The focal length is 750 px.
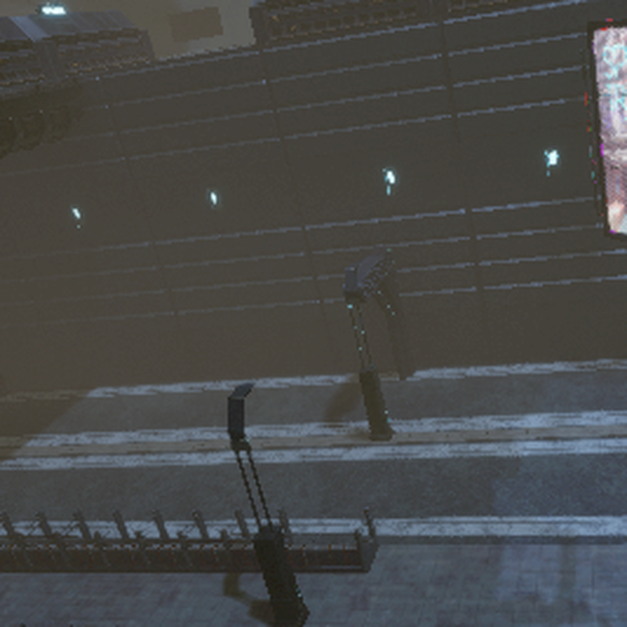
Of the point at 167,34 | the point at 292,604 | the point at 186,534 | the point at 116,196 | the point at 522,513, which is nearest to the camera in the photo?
the point at 292,604

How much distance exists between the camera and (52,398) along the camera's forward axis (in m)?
33.7

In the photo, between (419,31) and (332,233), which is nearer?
(419,31)

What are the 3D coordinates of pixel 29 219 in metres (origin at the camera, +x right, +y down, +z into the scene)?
(-10.39, -3.61, 31.33)

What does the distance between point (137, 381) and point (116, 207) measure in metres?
7.39

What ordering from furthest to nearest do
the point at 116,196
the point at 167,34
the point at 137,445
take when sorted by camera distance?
the point at 167,34
the point at 116,196
the point at 137,445

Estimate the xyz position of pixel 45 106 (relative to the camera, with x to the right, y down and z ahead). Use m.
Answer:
(-8.45, -6.83, 26.90)

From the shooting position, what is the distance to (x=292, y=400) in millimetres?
28093

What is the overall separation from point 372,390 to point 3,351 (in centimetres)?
1842

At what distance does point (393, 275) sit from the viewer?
26.1 metres

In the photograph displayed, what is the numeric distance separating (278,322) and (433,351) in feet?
19.5

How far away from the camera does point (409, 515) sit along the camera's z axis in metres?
20.0

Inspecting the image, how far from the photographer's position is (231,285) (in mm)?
29176

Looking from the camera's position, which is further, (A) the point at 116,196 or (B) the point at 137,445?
(A) the point at 116,196

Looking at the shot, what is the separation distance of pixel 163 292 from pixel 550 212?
1505 cm

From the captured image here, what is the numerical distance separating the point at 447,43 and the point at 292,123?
5.91 m

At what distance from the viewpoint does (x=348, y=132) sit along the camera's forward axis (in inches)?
988

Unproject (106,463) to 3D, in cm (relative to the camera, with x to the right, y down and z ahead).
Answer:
(-656, 501, 2707)

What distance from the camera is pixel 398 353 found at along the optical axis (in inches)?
1062

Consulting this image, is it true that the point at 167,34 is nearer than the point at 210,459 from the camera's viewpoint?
No

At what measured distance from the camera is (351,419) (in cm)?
2568

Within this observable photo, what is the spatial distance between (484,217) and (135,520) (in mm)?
14200

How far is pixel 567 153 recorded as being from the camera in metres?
22.9
